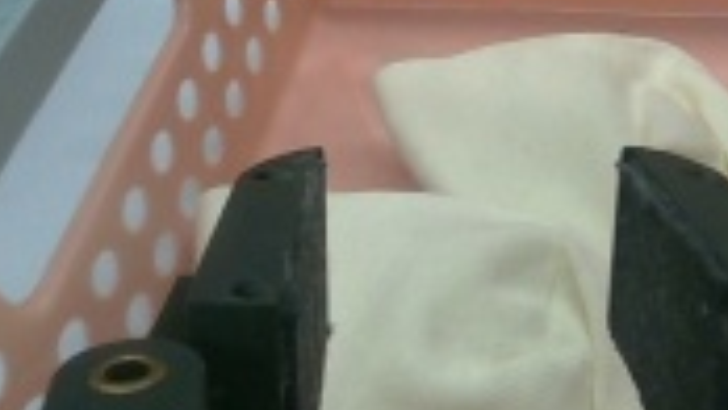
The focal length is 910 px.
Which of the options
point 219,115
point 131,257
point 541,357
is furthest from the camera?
point 219,115

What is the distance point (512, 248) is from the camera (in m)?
0.164

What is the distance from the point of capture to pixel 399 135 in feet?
0.651

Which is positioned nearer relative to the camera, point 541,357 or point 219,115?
point 541,357

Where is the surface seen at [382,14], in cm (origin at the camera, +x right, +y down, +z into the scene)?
(0.6, -5.4, 25.7)

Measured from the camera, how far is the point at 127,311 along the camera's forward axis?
0.592ft

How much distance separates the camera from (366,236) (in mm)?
173

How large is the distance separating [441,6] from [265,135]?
2.49 inches

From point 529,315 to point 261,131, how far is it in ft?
0.330

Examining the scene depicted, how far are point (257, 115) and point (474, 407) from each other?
11.1cm

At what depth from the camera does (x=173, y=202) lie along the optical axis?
19.5 cm

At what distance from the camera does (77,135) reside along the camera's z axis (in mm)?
255

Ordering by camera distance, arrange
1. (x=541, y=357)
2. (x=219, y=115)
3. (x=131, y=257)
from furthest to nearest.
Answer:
(x=219, y=115) > (x=131, y=257) > (x=541, y=357)

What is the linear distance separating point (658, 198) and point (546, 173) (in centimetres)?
9.6

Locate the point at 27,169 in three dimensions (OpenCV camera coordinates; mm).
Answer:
(-91, -10, 250)

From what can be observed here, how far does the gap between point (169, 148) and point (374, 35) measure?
8.2 centimetres

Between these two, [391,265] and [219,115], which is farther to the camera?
[219,115]

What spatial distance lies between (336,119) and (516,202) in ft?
0.228

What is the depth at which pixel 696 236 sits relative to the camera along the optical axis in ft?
0.268

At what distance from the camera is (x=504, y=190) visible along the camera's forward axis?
185mm

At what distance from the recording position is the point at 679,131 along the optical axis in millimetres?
189

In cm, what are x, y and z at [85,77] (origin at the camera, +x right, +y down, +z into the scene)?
(-8.1, -3.8, 26.9)

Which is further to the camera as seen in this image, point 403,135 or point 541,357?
point 403,135
